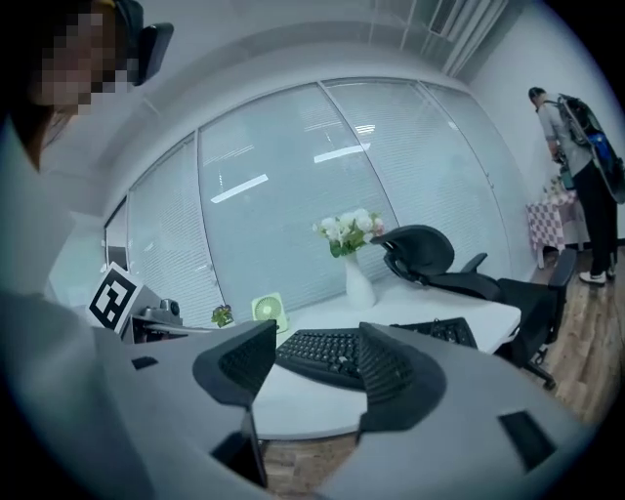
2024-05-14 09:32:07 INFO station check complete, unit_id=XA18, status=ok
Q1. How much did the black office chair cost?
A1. I can't tell from the photo how much the chair cost.

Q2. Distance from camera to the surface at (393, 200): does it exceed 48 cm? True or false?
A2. true

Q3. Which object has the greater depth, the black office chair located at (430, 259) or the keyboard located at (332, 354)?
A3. the black office chair

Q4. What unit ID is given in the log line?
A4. XA18

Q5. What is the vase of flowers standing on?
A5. The vase of flowers is standing on a white table.

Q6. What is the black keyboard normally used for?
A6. It is normally used for typing text and commands into a computer.

